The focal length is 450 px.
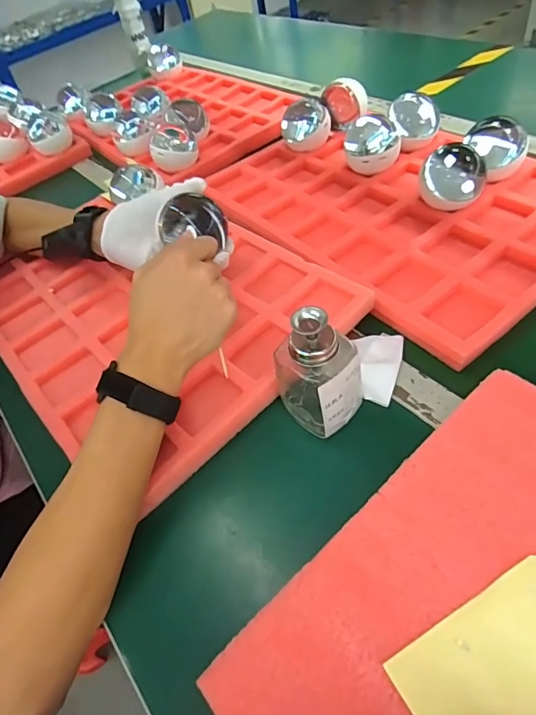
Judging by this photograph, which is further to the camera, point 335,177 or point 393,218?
point 335,177

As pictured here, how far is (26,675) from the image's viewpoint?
0.994ft

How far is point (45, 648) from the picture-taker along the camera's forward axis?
12.08 inches

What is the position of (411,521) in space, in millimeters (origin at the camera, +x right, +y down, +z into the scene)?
(101, 116, 319)

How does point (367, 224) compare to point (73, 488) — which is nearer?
point (73, 488)

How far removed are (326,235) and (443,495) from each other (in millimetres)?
355

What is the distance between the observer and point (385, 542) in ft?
1.031

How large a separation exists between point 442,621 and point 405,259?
1.196 feet

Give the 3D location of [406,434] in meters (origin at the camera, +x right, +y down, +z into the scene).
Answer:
(0.123, 0.068, 0.401)

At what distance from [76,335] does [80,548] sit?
272mm

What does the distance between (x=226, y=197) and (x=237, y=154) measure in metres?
0.151

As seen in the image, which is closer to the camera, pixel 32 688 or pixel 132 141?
pixel 32 688

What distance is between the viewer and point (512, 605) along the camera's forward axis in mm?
274

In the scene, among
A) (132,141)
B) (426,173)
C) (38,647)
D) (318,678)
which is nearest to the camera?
(318,678)

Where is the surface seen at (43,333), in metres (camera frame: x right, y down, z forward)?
(-0.266, -0.029, 0.534)

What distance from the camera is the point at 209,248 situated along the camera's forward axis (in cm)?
40.5

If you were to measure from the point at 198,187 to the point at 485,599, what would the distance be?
0.450 meters

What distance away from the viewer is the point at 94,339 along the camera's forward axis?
50.8 centimetres

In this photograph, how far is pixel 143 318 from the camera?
1.201ft

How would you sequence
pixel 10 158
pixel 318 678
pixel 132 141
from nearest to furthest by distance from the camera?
pixel 318 678 → pixel 132 141 → pixel 10 158

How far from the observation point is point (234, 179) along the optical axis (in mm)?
712

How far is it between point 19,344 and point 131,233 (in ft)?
0.601

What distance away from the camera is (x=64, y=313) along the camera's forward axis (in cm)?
54.8
